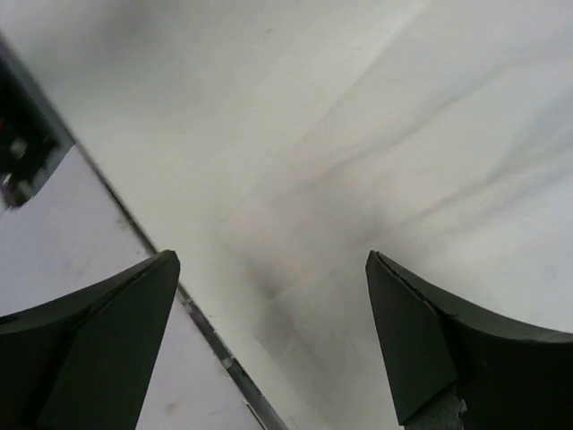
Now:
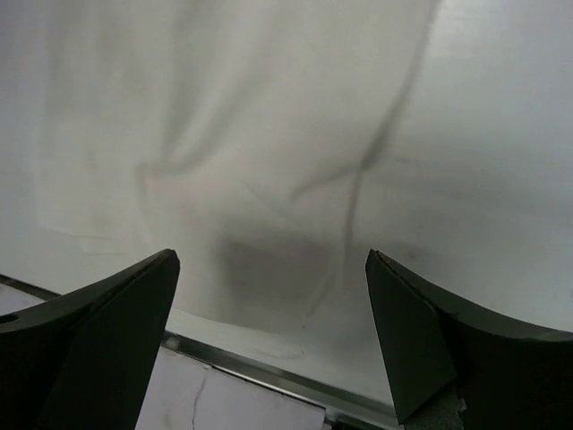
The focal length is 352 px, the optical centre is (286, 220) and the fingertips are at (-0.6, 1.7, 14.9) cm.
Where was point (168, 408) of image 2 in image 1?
[179, 399]
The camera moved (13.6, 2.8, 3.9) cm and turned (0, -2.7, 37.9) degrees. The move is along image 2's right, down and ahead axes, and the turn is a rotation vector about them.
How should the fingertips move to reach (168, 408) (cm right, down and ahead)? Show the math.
In image 1: (179, 399)
Lens distortion: small
Corrected for the turn = (179, 399) rotated by (0, 2.7, -37.9) degrees = (327, 421)
Shift in x = 327 - 168 = 159 px
Pixels from centre = 327 - 286 = 41 px
Depth = (focal length · move right - pixels from centre · move ahead) / shift = (352 · 13.6 - 41 · 3.9) / 159 = (4787.2 - 159.9) / 159 = 4627.3 / 159 = 29.1 cm
Right of the camera ≈ -9.9 cm
Down from the camera ≈ 15.7 cm
Offset = (right, down, depth) - fingertips = (-9.9, 15.7, 29.1) - (-0.6, 1.7, 14.9) = (-9.3, 14.0, 14.2) cm
Would closing now pinch that exact spot? no
